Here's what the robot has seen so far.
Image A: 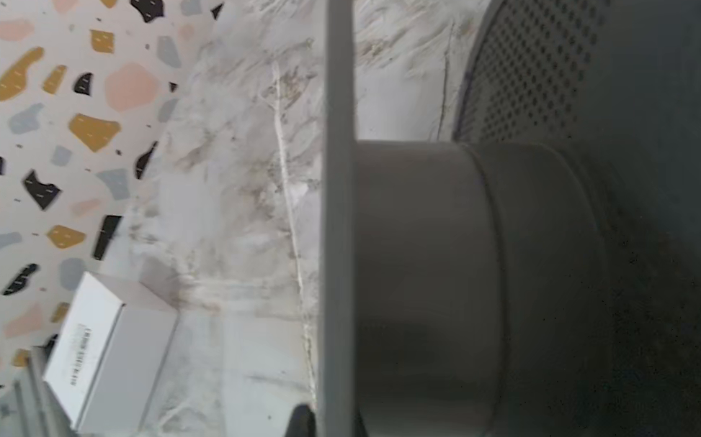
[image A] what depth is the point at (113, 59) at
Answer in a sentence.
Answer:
It's about 530 mm away.
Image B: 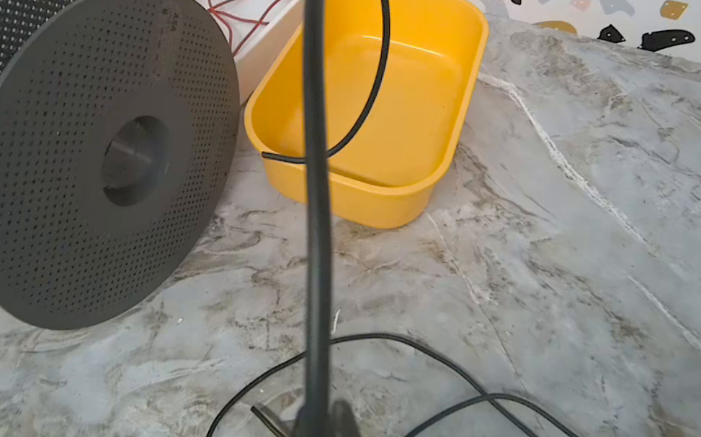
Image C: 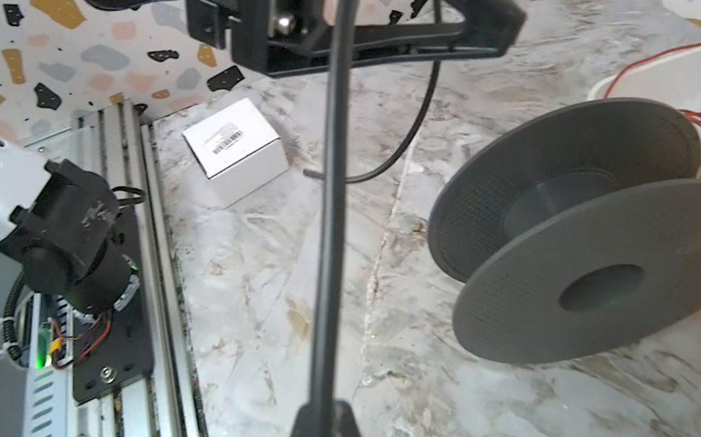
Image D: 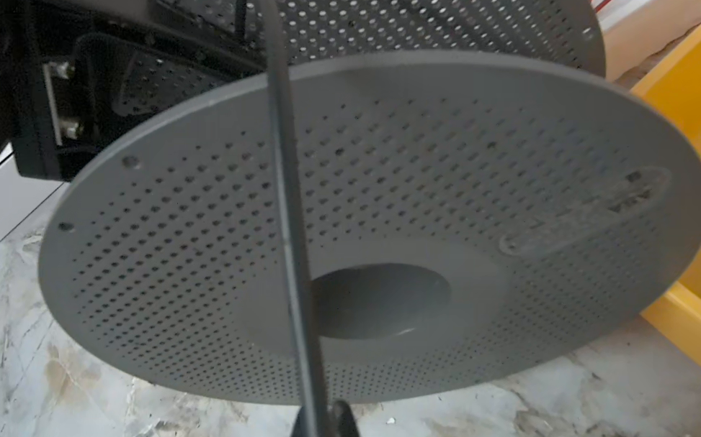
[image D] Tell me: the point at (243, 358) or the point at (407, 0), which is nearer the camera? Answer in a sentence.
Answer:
Pretty sure it's the point at (407, 0).
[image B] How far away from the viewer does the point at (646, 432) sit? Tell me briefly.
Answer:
About 327 mm from the camera.
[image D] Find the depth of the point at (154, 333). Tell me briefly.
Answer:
151 mm.
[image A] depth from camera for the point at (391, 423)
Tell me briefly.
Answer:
Depth: 111 mm.
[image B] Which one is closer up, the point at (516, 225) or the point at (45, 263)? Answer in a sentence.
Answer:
I'd say the point at (45, 263).
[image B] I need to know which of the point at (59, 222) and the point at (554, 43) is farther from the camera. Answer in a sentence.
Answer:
I'd go with the point at (554, 43).
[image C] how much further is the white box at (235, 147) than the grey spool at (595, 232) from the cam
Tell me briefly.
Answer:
Around 254 mm deeper.
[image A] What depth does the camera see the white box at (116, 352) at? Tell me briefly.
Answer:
Approximately 372 mm.
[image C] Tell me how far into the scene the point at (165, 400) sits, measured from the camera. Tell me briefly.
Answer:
Roughly 434 mm.
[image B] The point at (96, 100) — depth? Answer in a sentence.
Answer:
The point at (96, 100) sits about 244 mm away.
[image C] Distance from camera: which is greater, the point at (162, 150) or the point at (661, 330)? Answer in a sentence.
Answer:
That would be the point at (162, 150).
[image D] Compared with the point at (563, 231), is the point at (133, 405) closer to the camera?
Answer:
No
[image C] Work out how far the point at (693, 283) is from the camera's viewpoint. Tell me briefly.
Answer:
Somewhere near 341 mm.
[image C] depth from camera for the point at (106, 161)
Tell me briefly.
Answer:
Depth: 625 mm.
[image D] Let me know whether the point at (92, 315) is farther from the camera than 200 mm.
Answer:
No
